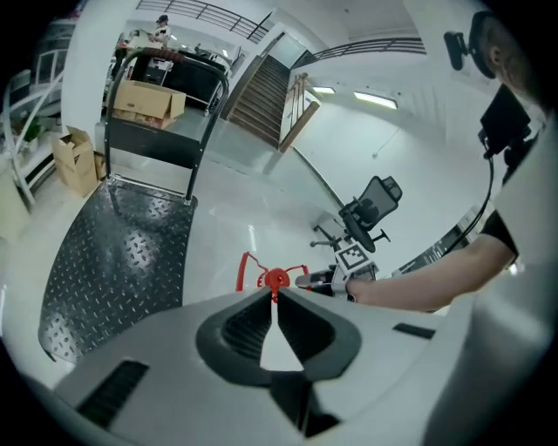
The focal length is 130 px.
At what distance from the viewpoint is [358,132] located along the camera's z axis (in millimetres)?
2518

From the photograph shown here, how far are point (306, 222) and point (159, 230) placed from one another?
5.188ft

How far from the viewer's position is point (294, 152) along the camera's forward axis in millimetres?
3957

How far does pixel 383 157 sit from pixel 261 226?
274.3 cm

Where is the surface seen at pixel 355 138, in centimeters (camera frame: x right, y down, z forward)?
(189.7, -206.1, 259.3)

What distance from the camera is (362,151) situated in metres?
2.42

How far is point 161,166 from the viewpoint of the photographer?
31.55 inches

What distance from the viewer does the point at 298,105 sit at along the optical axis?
2658 millimetres

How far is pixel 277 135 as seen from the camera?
2729mm

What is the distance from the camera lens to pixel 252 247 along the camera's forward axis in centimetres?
101.1

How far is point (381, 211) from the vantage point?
1.41 m

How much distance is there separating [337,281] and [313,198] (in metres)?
1.71

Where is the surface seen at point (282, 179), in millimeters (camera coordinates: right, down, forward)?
(75, -551, 1602)

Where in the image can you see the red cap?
[275,278]

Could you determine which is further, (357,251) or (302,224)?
(302,224)

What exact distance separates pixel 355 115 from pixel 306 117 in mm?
1687

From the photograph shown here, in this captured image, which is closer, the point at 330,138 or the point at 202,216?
the point at 202,216
